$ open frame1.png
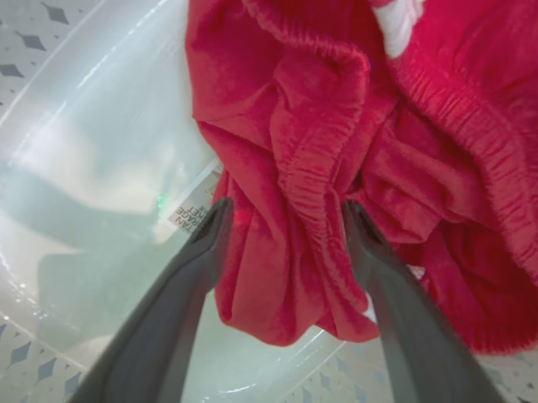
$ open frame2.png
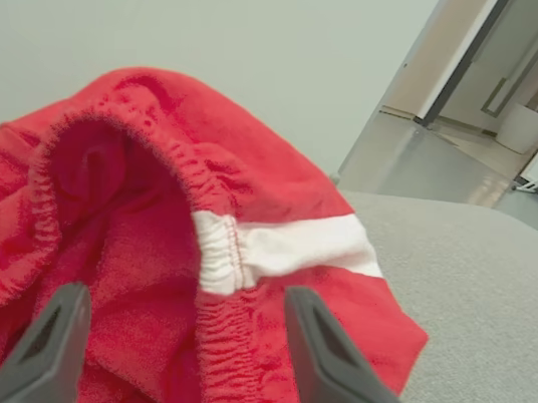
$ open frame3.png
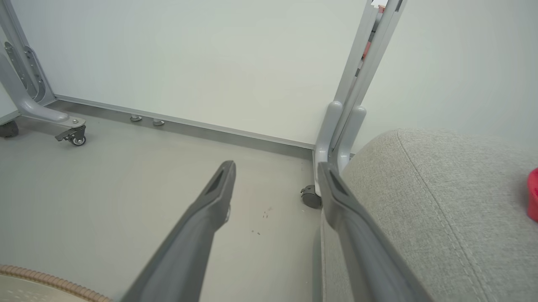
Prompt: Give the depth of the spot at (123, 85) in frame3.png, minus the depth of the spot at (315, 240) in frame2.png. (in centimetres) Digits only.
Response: 48.4

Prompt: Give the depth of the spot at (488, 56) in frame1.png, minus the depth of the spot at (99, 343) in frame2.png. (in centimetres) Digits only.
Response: -4.1

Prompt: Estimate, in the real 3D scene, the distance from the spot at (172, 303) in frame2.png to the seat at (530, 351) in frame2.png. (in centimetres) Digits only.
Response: 39.5

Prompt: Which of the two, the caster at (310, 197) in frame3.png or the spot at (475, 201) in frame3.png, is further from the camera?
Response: caster at (310, 197) in frame3.png

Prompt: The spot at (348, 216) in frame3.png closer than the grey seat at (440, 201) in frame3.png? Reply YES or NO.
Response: YES

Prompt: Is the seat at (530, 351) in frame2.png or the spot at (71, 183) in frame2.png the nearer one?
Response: spot at (71, 183) in frame2.png

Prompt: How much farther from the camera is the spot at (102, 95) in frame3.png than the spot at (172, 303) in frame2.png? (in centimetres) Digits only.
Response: 52.3

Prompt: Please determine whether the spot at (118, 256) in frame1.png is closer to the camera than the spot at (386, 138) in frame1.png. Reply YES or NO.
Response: NO

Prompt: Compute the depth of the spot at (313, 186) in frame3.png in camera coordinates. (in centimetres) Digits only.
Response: 55.4

